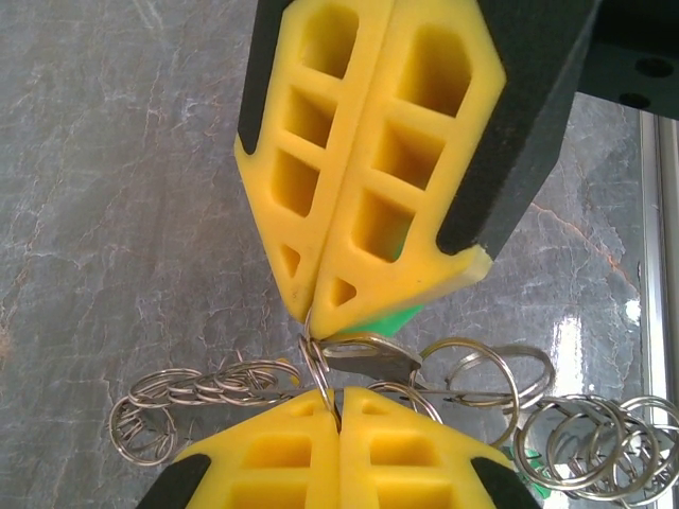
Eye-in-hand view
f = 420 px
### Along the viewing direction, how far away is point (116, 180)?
304 mm

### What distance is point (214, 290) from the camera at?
259 mm

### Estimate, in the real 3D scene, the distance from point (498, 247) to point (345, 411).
41 mm

